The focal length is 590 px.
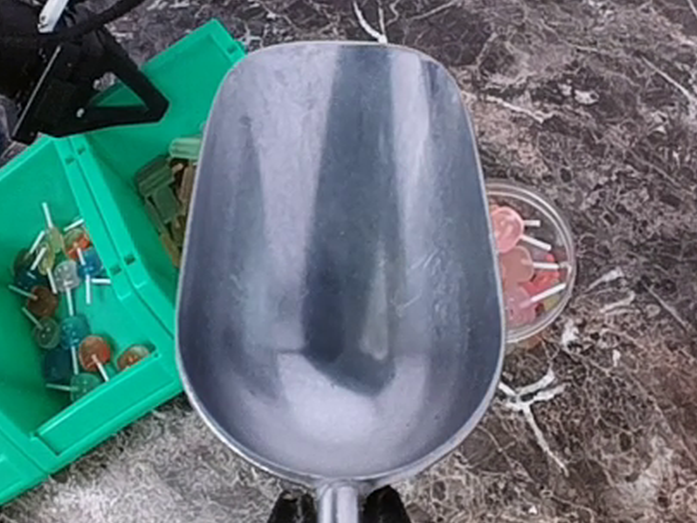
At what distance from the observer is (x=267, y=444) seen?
3.54 inches

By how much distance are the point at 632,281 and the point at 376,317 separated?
0.259m

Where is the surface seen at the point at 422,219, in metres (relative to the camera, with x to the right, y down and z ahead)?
(0.015, -0.009, 0.121)

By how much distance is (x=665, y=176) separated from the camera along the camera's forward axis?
339 millimetres

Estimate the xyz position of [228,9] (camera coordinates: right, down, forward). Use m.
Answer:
(-0.102, -0.212, 0.459)

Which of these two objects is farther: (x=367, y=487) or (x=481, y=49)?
(x=481, y=49)

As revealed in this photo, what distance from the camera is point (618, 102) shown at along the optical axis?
1.191ft

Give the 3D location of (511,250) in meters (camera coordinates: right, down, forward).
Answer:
(0.086, -0.005, 0.304)

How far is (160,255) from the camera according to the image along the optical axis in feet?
1.118

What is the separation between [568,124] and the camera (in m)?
0.364

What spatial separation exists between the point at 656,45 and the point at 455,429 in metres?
0.398

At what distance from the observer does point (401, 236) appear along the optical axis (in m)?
0.123

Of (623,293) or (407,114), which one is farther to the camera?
(623,293)

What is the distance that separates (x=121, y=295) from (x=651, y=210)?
312mm

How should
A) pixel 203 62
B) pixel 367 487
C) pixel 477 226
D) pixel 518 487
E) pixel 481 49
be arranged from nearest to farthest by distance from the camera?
pixel 367 487 → pixel 477 226 → pixel 518 487 → pixel 203 62 → pixel 481 49

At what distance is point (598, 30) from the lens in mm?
387

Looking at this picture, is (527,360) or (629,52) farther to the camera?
(629,52)

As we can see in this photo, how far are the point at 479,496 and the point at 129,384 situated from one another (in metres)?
0.198

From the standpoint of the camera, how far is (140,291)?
0.289 metres

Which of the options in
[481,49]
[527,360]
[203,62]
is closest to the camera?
[527,360]

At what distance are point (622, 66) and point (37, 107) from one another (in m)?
0.378

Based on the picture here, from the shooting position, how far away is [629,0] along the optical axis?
39.2 centimetres

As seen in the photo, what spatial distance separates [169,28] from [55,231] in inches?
8.11
